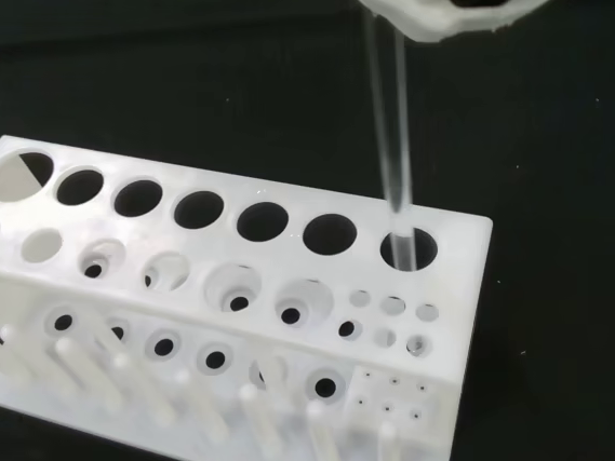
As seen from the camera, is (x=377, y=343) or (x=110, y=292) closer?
(x=377, y=343)

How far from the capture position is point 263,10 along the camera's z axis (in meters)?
0.492

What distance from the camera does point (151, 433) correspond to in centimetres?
31.3

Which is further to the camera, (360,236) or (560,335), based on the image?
(560,335)

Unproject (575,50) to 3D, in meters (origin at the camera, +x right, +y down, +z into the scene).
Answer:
(0.173, -0.117, 0.432)

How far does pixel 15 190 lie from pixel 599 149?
31.4 cm

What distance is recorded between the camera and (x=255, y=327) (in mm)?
246

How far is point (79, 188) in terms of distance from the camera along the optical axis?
30.5 cm

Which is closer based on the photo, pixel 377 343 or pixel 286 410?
pixel 377 343

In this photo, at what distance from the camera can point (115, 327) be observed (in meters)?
0.352

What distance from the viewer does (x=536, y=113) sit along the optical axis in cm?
40.5

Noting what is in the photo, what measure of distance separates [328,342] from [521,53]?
28.4 cm

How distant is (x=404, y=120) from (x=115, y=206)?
20.1cm

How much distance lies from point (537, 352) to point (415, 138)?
15.0cm

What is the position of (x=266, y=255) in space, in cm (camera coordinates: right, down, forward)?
(-1.6, 1.0, 26.0)

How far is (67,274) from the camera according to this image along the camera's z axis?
26.6cm

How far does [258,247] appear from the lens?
262 mm

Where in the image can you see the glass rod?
[389, 130]
